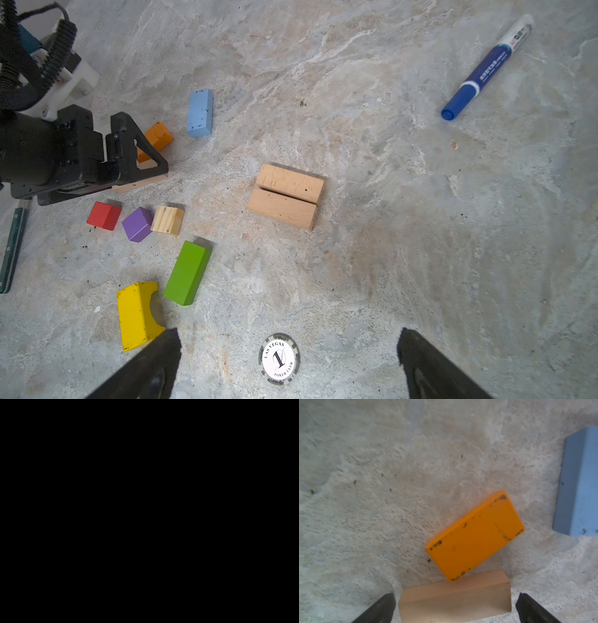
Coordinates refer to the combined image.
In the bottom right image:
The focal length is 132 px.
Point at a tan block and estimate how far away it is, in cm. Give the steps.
Location: (457, 605)
Endpoints: (400, 613), (510, 589)
Apparent size = sqrt((510 - 400)^2 + (613 - 589)^2) = 113 px
Actual size ≈ 7.4 cm
Distance = focal length * actual size / apparent size = 132 * 7.4 / 113 = 8.6 cm
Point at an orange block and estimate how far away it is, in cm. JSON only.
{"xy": [475, 536], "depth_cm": 8.0}
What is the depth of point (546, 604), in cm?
11.3
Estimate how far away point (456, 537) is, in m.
0.08
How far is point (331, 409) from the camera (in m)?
0.07
